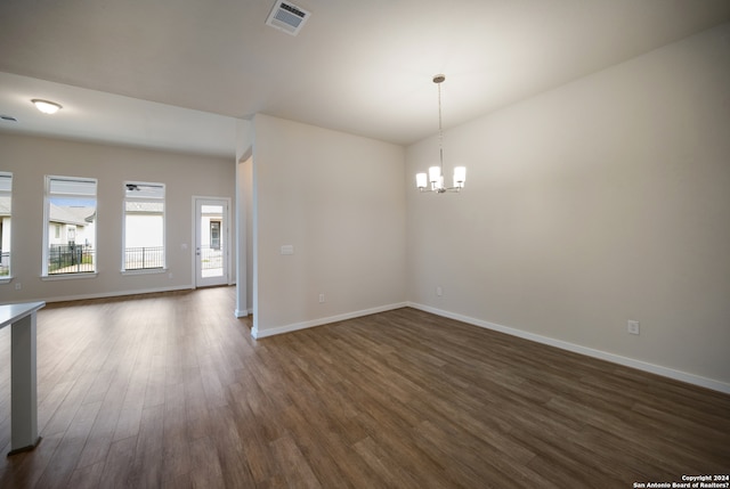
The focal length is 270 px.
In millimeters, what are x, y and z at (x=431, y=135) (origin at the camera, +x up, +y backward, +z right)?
(1913, -4688, 1166)

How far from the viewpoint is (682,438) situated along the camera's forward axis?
1.79 metres

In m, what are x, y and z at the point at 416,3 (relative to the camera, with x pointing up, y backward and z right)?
(1.80, -2.01, 0.39)

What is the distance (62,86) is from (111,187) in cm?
328

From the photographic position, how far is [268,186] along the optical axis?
3.81 metres

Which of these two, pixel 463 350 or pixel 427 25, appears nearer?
pixel 427 25

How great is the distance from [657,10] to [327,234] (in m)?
4.04

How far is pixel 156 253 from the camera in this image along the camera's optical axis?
22.4ft

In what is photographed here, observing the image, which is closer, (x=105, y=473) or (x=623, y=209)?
(x=105, y=473)

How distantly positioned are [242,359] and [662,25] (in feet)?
16.8

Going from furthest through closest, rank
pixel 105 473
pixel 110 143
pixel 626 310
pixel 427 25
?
pixel 110 143 > pixel 626 310 > pixel 427 25 > pixel 105 473

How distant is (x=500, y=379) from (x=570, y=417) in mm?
616

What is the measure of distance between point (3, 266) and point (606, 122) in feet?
33.5

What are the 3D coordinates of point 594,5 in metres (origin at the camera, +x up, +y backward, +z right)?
(1.83, -2.05, 1.75)

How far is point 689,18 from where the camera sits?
2219 mm

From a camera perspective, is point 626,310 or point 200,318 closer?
point 626,310

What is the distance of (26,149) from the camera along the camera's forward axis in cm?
549

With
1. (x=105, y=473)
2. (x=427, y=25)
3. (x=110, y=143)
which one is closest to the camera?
(x=105, y=473)

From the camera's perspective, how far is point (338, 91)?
3232 millimetres

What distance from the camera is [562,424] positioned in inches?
76.6

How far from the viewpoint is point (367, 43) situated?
7.95 ft

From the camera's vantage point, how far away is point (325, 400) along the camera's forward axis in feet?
7.50

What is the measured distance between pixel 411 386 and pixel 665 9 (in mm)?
3740
